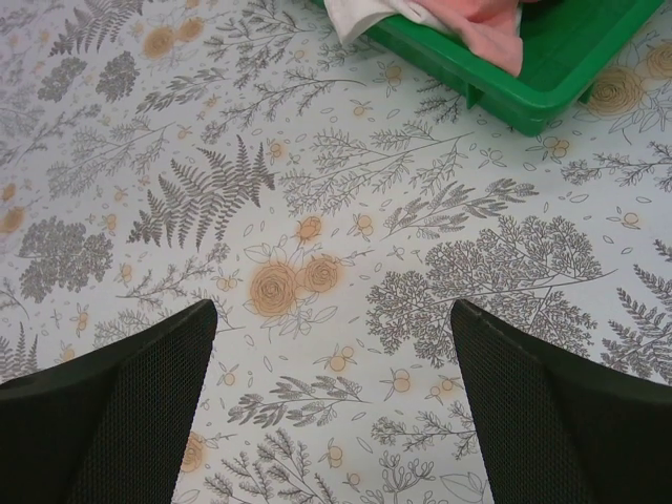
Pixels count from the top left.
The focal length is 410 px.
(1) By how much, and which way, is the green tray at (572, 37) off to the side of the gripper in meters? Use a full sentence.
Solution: The lateral offset of the green tray from the gripper fingertips is 0.171m right.
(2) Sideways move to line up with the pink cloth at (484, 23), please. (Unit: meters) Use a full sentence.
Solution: The horizontal offset in the image from the tool tip to the pink cloth is 0.098m right.
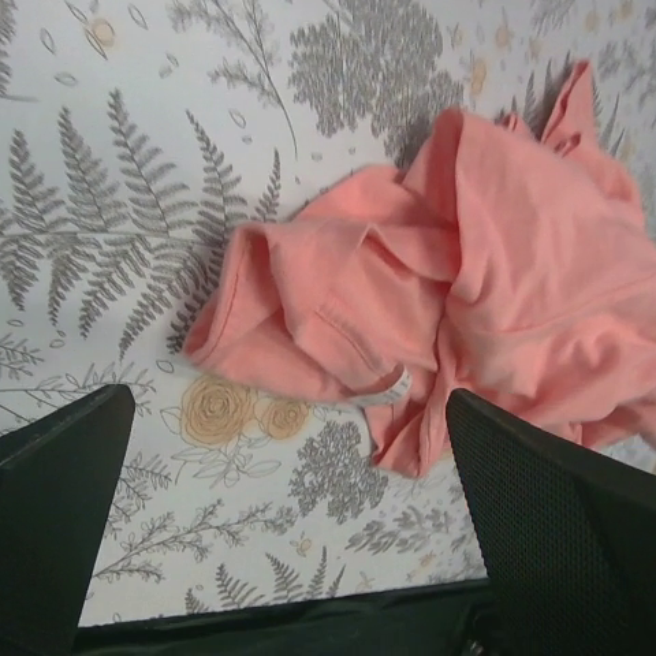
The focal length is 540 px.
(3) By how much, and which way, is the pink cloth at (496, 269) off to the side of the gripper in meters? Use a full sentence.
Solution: The lateral offset of the pink cloth from the gripper fingertips is 0.099m right.
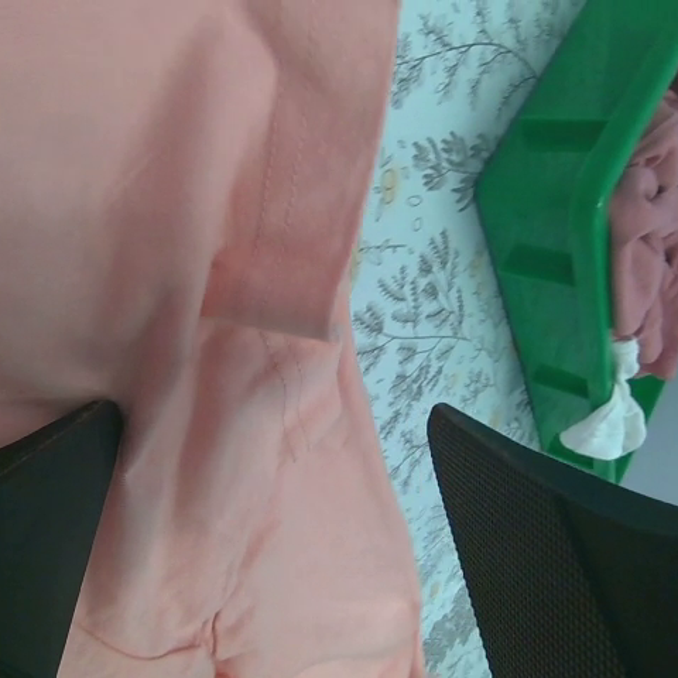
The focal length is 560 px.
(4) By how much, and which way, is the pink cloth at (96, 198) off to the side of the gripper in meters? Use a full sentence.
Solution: The lateral offset of the pink cloth at (96, 198) from the gripper fingertips is 0.041m left.
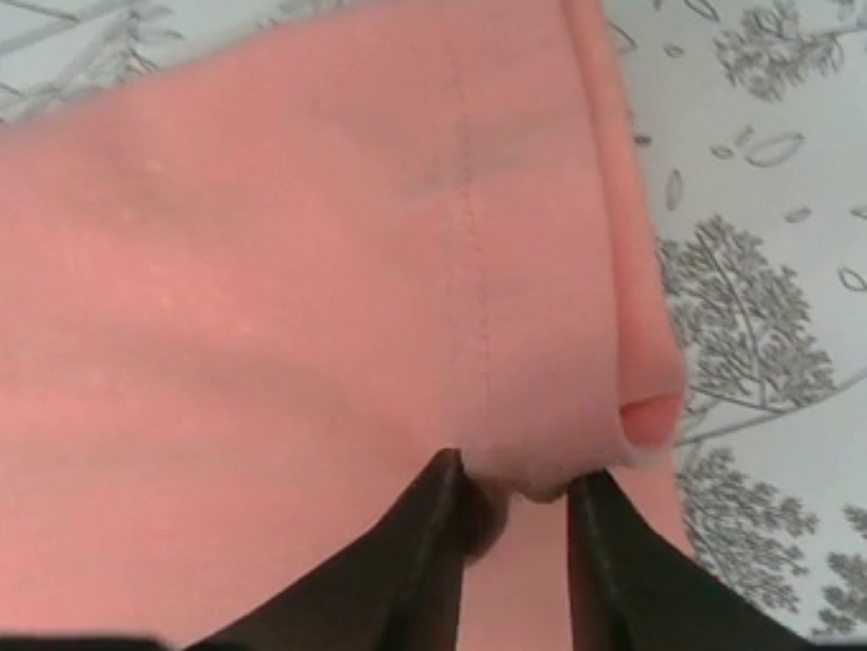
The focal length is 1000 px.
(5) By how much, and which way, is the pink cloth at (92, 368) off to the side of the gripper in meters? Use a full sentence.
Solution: The lateral offset of the pink cloth from the gripper fingertips is 0.082m left.
